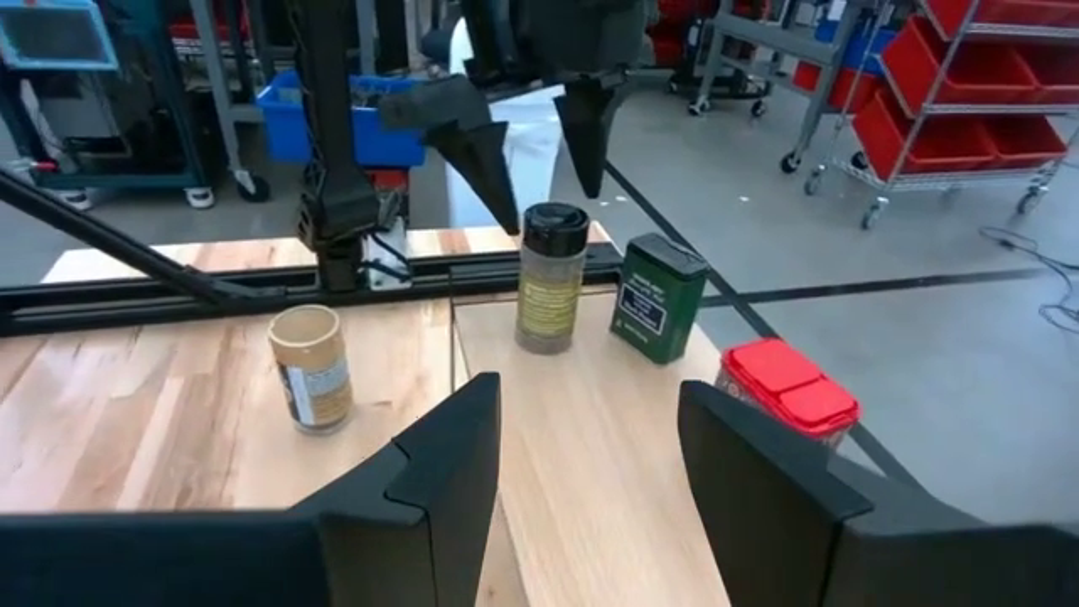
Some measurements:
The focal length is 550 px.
The black-topped jar at (557, 221) has a width of forty-one millimetres.
The camera depth at the black-topped jar at (557, 221) is three hundred sixty-two millimetres.
The physical length of the black-topped jar at (557, 221) comes to roughly one hundred ten millimetres.
